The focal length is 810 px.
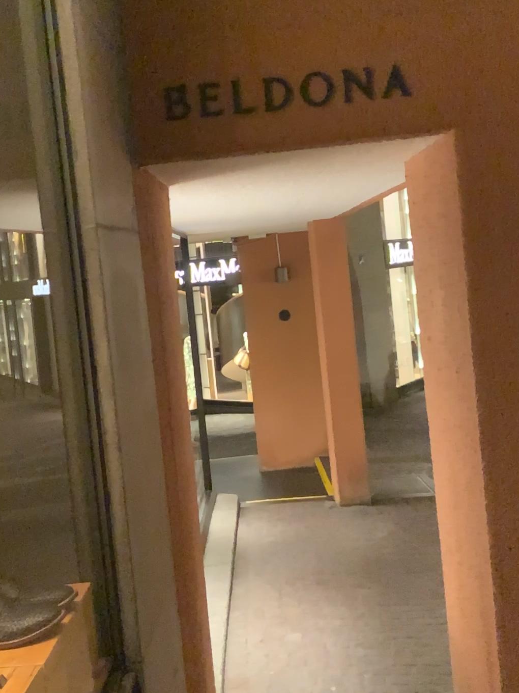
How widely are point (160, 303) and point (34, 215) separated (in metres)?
0.69

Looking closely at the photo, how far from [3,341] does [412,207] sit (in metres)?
1.61

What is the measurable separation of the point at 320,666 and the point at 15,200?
9.42ft

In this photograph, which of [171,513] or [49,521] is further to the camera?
[171,513]

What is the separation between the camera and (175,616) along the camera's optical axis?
257cm

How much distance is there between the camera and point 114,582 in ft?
6.25

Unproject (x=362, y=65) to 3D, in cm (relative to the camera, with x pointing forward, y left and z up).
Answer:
(228, -29, 80)

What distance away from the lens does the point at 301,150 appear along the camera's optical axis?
7.74 ft

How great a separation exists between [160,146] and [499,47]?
1.01 meters

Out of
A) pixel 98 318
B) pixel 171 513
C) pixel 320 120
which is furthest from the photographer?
pixel 171 513

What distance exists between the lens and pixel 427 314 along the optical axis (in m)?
2.83

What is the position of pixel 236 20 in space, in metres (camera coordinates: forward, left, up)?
(2.25, 0.06, 0.93)

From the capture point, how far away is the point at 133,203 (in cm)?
235

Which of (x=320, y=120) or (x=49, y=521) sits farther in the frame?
(x=320, y=120)

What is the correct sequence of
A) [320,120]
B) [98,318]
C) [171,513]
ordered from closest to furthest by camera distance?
[98,318] < [320,120] < [171,513]

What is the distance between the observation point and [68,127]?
5.83ft

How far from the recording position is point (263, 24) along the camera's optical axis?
7.41 ft

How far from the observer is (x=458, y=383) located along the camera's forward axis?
2436mm

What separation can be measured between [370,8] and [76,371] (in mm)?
1322

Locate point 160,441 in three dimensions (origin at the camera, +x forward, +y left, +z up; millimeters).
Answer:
(2349, 285, -269)

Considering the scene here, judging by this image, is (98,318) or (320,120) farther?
(320,120)

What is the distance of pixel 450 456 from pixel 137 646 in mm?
1128

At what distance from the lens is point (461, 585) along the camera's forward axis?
253cm
